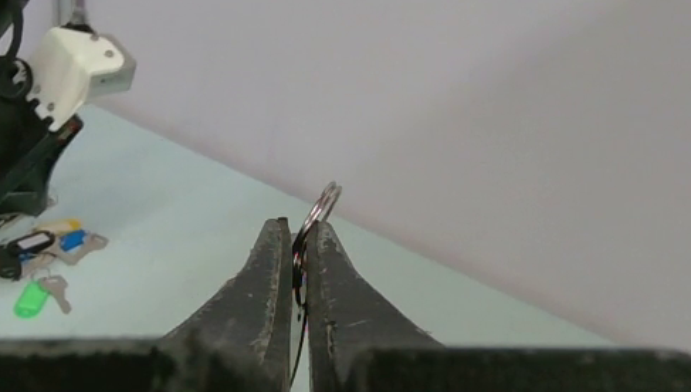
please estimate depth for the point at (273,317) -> 8.7 centimeters
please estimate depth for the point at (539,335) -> 65.1 centimeters
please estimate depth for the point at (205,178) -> 79.0 centimeters
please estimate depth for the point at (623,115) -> 59.0 centimeters
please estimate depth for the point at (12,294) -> 54.6 centimeters
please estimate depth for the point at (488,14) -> 61.1 centimeters
